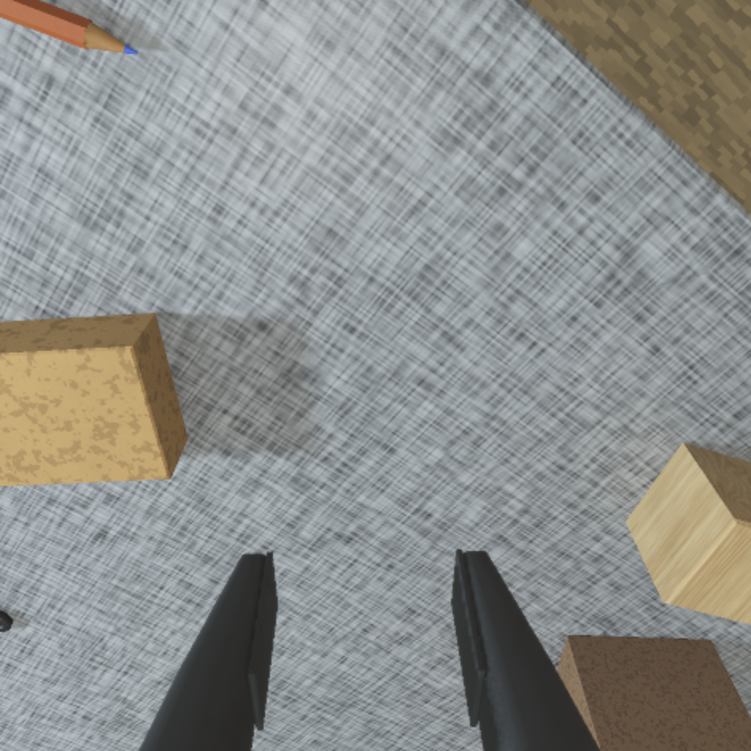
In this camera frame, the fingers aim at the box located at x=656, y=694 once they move down.
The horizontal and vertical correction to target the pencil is 8.9 cm left and 10.0 cm up.
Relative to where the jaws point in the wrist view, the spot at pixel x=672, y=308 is 0.9 cm up.
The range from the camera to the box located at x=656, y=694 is 29.1 cm.
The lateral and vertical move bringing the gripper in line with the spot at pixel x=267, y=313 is 3.3 cm left and 0.5 cm up.
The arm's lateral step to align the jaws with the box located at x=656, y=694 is 13.4 cm right.
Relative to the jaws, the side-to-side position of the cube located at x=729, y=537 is 12.7 cm right.
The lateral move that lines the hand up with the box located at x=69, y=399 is 10.0 cm left.
